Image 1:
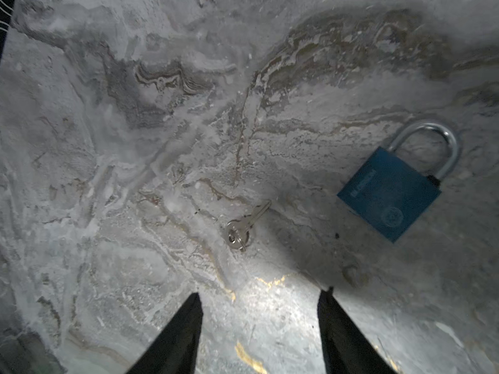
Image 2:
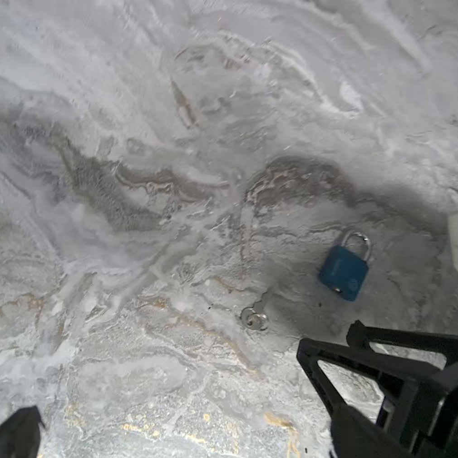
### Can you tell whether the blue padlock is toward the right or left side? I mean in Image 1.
right

